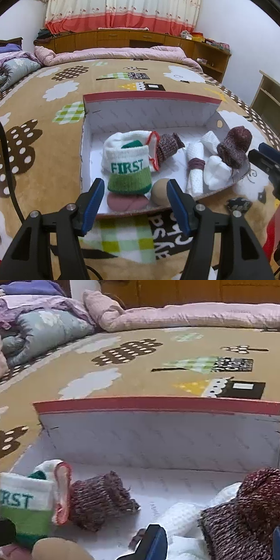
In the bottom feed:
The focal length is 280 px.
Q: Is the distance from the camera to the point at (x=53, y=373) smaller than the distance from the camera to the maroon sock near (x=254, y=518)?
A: No
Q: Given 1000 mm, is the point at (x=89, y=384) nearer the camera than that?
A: Yes
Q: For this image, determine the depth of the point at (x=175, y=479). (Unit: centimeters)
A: It's 28.9 cm away.
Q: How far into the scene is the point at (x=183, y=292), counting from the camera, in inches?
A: Looks like 89.8 in.
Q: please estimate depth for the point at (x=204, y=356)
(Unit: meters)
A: 0.699 m.
